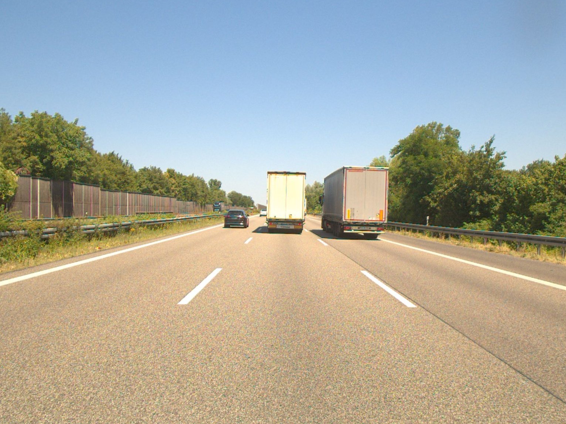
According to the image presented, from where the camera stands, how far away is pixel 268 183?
3848 centimetres

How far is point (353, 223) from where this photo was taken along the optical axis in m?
32.7

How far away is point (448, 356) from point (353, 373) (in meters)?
1.29

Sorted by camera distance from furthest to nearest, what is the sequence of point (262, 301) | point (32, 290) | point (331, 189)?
1. point (331, 189)
2. point (32, 290)
3. point (262, 301)

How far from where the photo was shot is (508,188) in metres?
33.3

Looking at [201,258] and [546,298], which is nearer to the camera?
[546,298]

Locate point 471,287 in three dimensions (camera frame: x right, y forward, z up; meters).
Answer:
(3.89, 12.25, -1.49)

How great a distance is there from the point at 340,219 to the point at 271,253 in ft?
48.1

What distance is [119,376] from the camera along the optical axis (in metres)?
5.55

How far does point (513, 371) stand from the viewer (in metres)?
5.74

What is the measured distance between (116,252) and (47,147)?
193ft

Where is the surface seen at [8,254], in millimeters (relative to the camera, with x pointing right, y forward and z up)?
(-7303, 16053, -1070)

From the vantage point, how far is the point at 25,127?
74.0 meters

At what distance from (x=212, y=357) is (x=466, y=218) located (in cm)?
3596

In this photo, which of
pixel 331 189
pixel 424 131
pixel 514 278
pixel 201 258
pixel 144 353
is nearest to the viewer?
pixel 144 353

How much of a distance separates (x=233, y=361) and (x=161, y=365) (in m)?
0.71

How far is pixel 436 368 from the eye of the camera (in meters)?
5.77

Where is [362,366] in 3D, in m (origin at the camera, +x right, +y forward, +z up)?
(0.79, 5.89, -1.45)

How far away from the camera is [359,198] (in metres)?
32.7

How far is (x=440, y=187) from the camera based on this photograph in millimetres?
42923

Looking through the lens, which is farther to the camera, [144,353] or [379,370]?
[144,353]

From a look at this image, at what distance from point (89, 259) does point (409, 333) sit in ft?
41.6

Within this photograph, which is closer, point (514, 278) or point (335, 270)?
point (514, 278)
